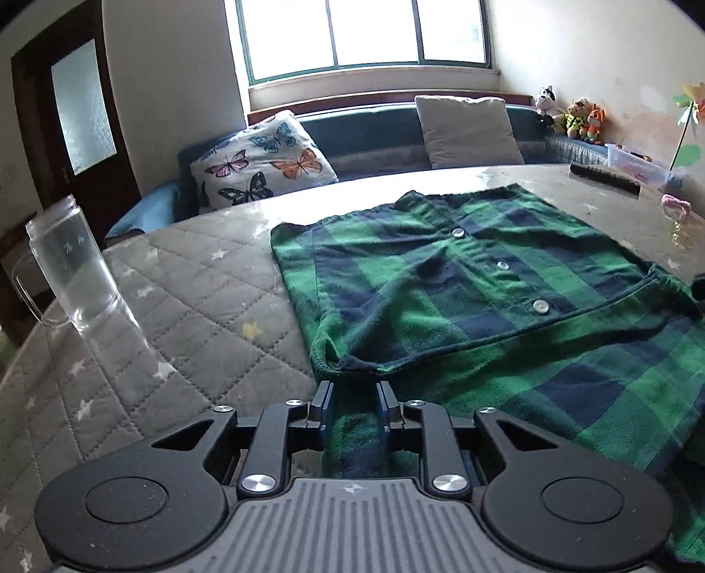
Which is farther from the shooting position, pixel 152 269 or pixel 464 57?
pixel 464 57

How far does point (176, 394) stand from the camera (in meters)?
0.20

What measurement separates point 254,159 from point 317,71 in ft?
4.41

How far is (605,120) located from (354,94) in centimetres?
167.0

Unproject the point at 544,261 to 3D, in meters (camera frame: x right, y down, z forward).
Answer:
(0.188, -0.049, 0.284)

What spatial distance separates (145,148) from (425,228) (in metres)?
2.01

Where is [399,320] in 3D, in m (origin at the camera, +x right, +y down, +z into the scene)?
(0.032, 0.007, 0.236)

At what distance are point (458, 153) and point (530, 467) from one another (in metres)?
1.89

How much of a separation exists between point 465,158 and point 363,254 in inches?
65.00

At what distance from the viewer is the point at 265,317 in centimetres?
26.2

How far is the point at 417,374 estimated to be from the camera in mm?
178

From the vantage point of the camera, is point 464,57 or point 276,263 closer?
point 276,263

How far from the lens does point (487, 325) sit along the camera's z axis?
22.1 centimetres

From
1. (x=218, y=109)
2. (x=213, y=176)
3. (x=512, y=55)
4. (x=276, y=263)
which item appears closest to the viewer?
(x=276, y=263)

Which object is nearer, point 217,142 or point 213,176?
point 213,176

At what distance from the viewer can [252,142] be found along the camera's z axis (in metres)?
1.41

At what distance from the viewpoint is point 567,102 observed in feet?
5.02

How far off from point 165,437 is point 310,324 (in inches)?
6.40

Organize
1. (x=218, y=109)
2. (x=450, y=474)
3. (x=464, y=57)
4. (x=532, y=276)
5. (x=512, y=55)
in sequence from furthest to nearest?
(x=464, y=57) > (x=512, y=55) > (x=218, y=109) > (x=532, y=276) > (x=450, y=474)

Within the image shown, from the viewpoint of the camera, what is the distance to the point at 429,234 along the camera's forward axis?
1.123ft

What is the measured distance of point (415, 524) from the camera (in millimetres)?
51

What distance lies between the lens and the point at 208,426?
0.289ft

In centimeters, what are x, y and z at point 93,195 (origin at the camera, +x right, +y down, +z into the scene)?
(-190.0, -83.5, 170.2)
